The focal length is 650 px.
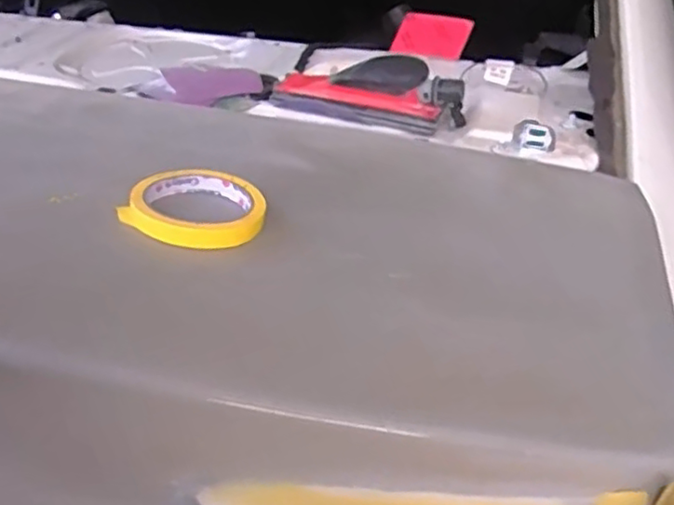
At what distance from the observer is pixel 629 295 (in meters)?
0.49

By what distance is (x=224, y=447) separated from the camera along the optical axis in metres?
0.34

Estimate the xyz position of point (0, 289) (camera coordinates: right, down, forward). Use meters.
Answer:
(-0.198, 0.022, 0.355)

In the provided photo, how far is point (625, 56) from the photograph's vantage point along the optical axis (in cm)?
76.4

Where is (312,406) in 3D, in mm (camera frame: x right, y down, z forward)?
(-13, 79, 330)

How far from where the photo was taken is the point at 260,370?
33.8cm

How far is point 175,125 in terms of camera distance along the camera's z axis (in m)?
0.61

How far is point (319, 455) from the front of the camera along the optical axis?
0.34 m

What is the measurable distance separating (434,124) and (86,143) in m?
0.38

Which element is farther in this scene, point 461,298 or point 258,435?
point 461,298

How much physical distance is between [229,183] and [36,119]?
0.24 metres

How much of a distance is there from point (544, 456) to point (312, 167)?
0.971 ft

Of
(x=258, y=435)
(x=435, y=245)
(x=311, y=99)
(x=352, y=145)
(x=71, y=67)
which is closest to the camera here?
(x=258, y=435)

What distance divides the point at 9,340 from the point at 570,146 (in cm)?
58.0

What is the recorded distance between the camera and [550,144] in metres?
0.71

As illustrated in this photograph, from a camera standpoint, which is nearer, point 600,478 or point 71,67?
point 600,478

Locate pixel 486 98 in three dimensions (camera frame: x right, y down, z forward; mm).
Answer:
(173, -184, 819)

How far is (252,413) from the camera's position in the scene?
322 millimetres

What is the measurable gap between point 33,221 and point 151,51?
0.66m

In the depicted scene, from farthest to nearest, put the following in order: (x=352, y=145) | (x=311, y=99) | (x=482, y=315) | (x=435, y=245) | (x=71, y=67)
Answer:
1. (x=71, y=67)
2. (x=311, y=99)
3. (x=352, y=145)
4. (x=435, y=245)
5. (x=482, y=315)

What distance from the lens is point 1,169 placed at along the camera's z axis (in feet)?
1.64

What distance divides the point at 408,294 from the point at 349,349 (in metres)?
0.08

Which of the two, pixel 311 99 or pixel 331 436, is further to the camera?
pixel 311 99
